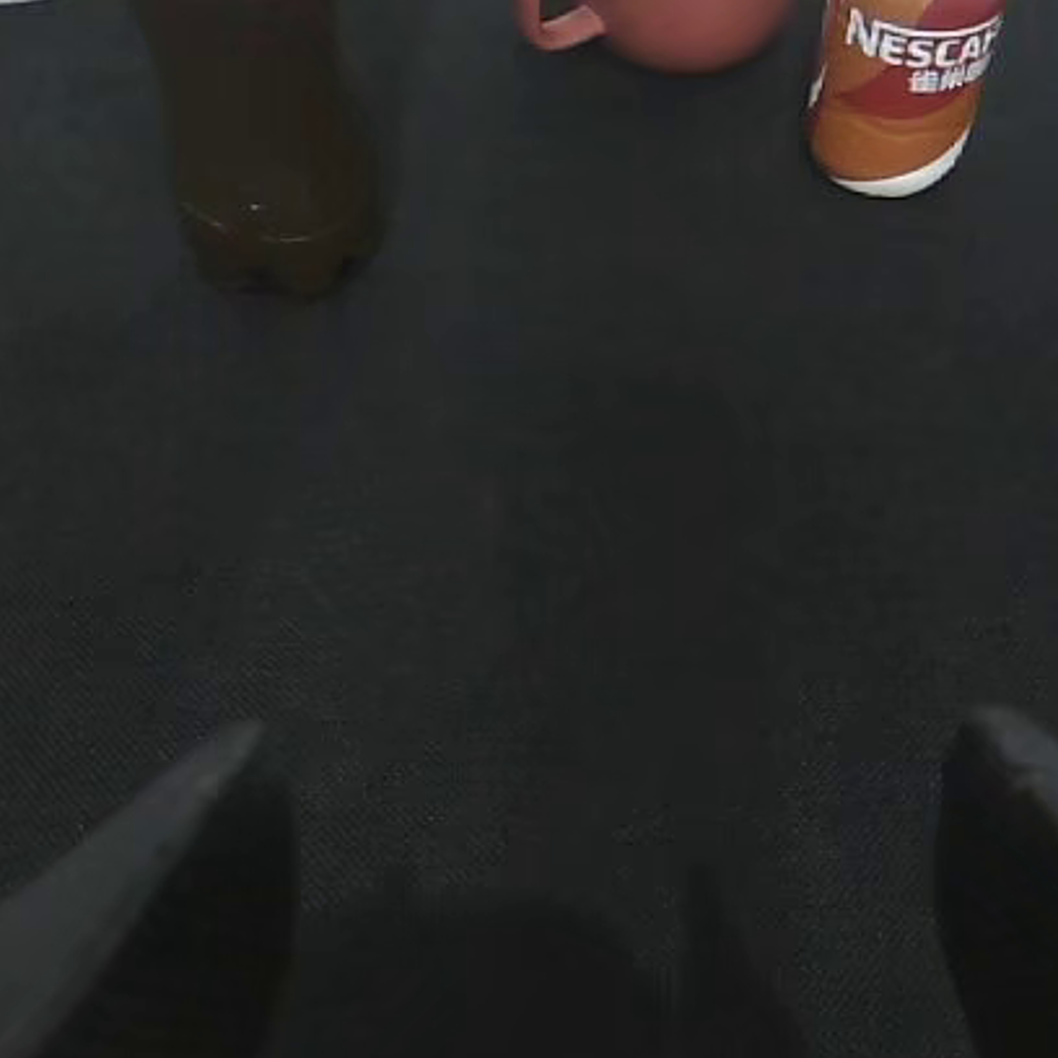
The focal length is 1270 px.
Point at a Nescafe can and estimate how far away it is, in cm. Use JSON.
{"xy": [914, 79], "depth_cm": 35.1}
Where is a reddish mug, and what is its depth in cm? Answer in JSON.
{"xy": [659, 14], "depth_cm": 39.6}
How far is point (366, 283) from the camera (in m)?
0.352
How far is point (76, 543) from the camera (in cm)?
29.8
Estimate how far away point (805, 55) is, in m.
0.424
